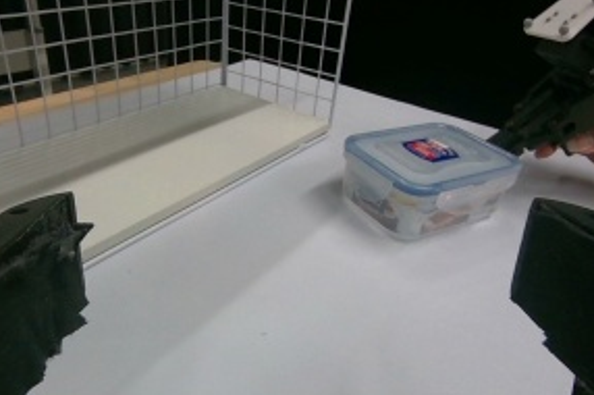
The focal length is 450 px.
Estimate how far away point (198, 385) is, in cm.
22.0
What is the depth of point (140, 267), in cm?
29.0
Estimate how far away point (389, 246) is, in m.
0.328
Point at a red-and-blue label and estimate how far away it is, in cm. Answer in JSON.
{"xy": [424, 148], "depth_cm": 35.6}
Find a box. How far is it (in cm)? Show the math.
Location: (428, 175)
Opposite edges: (343, 193), (520, 165)
Size in pixels = sqrt((520 - 343)^2 + (193 - 165)^2) = 179 px
Real size: about 13.3 cm
Distance = focal length * real size / size in pixels = 450 * 13.3 / 179 = 33.4 cm
